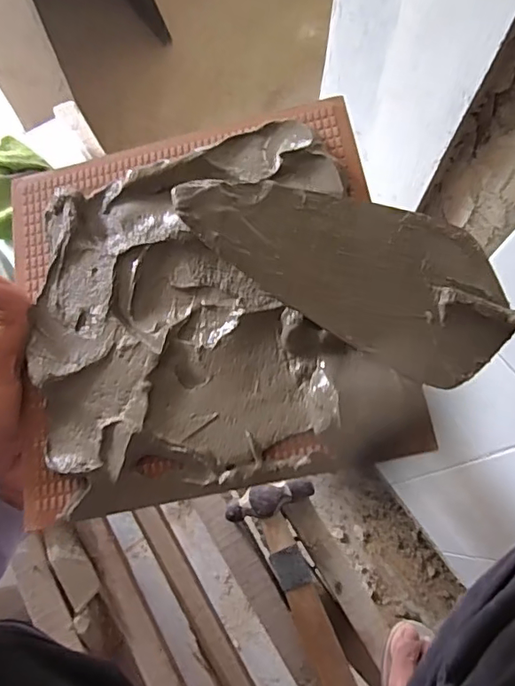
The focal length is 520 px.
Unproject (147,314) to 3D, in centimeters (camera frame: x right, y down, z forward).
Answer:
(-5.7, -1.5, 27.1)

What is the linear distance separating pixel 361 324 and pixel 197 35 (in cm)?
203.1

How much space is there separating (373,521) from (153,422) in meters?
1.32

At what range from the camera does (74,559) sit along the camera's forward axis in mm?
628

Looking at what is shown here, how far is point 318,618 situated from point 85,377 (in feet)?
1.50

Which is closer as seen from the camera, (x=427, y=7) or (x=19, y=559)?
(x=427, y=7)

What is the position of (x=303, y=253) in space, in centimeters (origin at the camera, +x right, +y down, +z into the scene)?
(2.2, -4.2, 24.5)

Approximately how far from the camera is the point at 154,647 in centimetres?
61.3

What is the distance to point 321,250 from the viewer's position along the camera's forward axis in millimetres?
248

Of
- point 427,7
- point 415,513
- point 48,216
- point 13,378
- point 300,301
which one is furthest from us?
point 415,513

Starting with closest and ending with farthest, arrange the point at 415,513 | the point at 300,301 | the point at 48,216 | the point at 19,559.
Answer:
the point at 300,301
the point at 48,216
the point at 19,559
the point at 415,513

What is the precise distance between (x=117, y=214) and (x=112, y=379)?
0.311 ft

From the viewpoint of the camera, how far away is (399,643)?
1.931ft

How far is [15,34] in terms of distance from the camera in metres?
1.12

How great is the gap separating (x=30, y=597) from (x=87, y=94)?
6.711 feet

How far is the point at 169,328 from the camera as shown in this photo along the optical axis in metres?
0.26

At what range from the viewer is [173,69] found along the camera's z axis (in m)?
1.98

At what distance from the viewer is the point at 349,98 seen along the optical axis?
1.812ft

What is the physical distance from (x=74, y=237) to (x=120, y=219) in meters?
0.03

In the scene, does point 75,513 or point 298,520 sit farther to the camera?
point 298,520

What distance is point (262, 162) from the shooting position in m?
0.28

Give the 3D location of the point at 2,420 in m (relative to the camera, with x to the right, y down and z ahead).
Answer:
(-0.127, 0.039, 0.263)

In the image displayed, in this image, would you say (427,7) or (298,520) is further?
(298,520)
